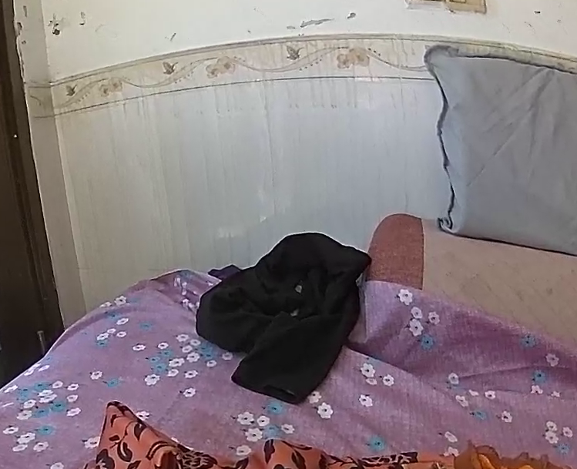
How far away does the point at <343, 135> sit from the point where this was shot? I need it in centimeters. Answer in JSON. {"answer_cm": 102.0}
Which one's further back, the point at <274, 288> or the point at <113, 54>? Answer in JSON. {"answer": "point at <113, 54>"}
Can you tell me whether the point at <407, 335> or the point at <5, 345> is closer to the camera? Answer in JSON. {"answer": "point at <407, 335>"}
